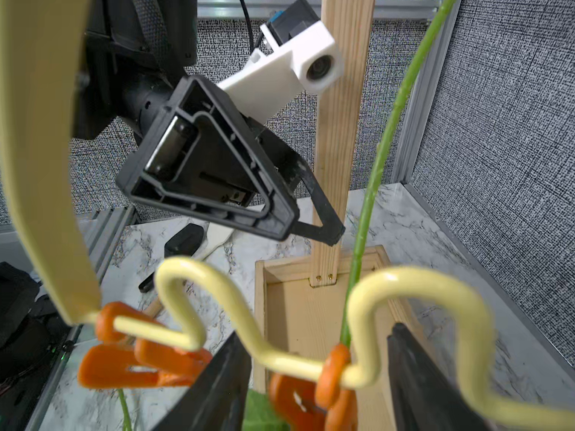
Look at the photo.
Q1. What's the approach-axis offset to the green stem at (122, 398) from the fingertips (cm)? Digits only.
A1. 12.5

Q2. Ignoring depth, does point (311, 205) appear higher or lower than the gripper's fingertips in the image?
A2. higher

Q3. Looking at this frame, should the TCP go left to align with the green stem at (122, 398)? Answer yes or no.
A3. yes

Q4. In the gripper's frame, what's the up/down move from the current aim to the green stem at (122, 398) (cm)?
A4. down: 28.5

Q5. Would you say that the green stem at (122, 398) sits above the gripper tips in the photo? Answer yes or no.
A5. no

